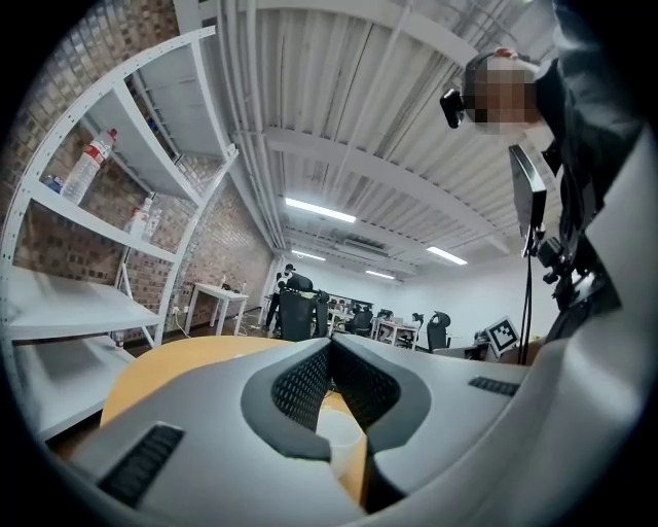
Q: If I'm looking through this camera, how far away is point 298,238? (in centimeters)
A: 437
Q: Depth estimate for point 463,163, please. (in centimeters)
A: 138
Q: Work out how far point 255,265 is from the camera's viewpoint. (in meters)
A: 3.88
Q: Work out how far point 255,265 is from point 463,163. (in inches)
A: 182
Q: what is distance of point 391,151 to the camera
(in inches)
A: 64
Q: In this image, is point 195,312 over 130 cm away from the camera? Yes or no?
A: yes
